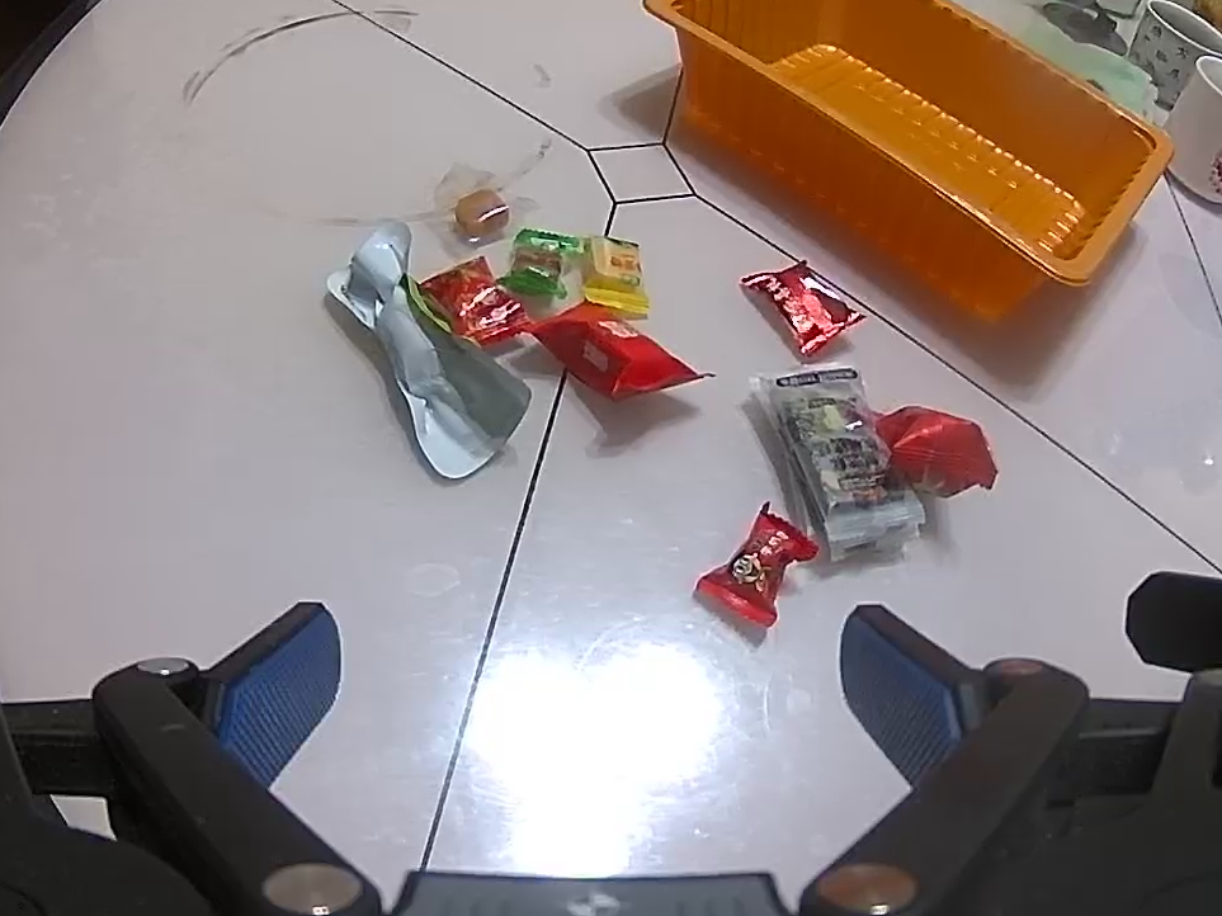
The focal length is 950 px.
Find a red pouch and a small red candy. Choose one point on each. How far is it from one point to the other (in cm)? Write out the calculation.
Red pouch: pixel (934, 449), depth ≈ 34.3 cm
Small red candy: pixel (753, 566), depth ≈ 33.2 cm
Offset across the image ≈ 8.3 cm
Depth offset = 34.3 - 33.2 = 1.1 cm
Total distance = √(offset across the image² + depth offset²) = √(8.3² + 1.1²) = 8.4 cm
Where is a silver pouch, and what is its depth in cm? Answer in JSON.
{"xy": [429, 373], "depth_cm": 36.7}
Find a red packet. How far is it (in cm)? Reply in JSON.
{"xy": [801, 305], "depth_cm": 42.9}
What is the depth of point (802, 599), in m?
0.345
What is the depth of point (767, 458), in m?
0.386
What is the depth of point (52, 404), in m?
0.353
